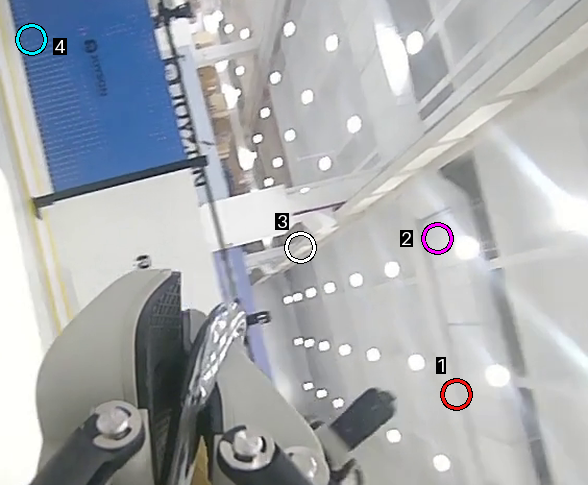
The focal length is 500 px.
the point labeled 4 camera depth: 3.19m
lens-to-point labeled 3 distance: 9.53m
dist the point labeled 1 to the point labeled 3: 3.62m
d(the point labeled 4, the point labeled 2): 6.31m
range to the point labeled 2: 8.05m
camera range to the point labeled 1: 7.93m
